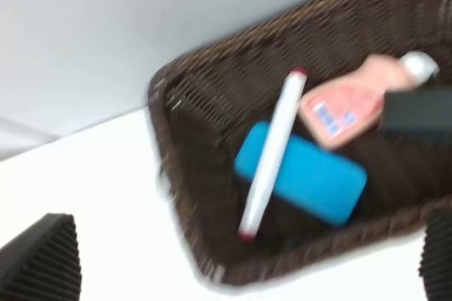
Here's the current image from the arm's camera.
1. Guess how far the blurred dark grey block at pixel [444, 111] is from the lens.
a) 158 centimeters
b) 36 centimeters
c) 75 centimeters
b) 36 centimeters
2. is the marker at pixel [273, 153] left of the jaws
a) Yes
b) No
b) No
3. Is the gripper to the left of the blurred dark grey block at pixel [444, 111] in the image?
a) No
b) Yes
b) Yes
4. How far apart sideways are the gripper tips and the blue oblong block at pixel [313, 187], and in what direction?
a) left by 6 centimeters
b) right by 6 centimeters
b) right by 6 centimeters
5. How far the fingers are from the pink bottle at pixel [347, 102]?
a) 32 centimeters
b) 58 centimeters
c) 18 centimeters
a) 32 centimeters
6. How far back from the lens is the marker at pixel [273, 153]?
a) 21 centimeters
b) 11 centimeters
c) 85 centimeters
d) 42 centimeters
d) 42 centimeters
